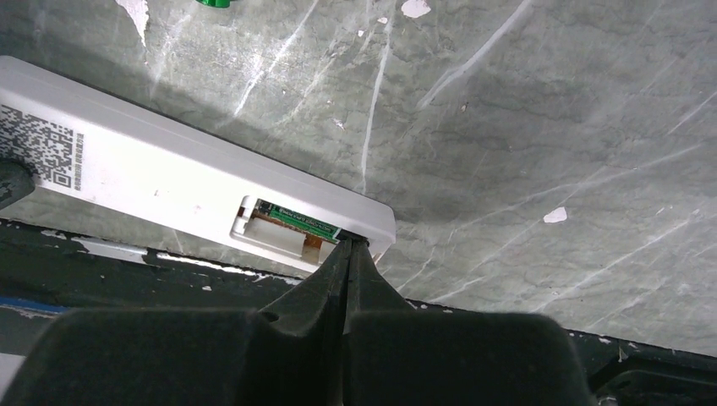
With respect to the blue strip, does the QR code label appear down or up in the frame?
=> up
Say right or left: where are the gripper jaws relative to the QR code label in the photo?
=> right
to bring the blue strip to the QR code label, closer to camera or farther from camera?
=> closer
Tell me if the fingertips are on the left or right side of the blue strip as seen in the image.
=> right
